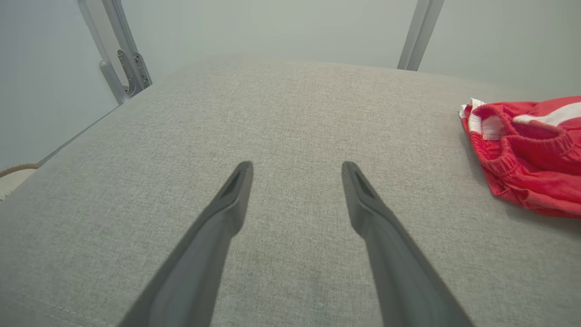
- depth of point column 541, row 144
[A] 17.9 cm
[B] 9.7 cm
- [A] 17.9 cm
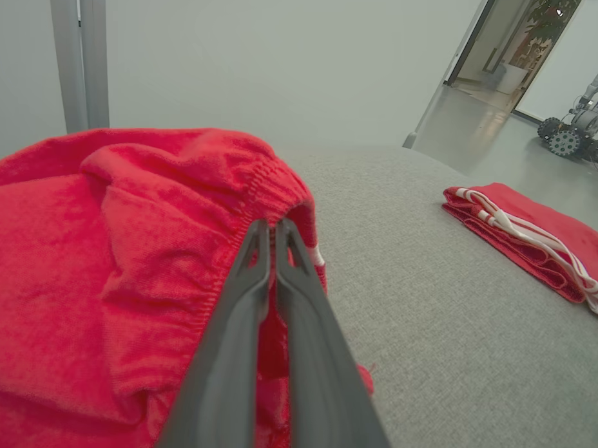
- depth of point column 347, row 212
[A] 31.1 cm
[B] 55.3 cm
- [A] 31.1 cm
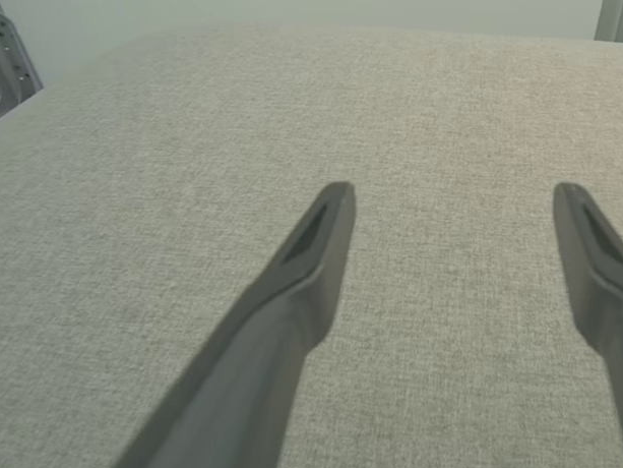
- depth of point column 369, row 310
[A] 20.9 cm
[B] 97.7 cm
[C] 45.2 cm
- [A] 20.9 cm
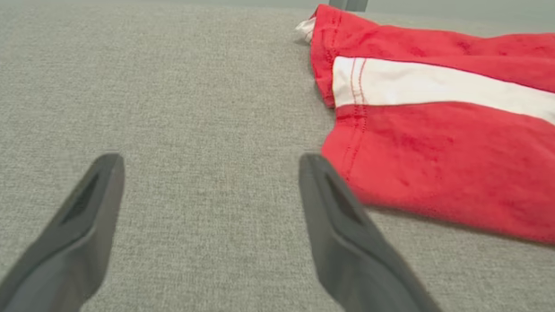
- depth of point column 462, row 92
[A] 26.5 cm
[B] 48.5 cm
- [A] 26.5 cm
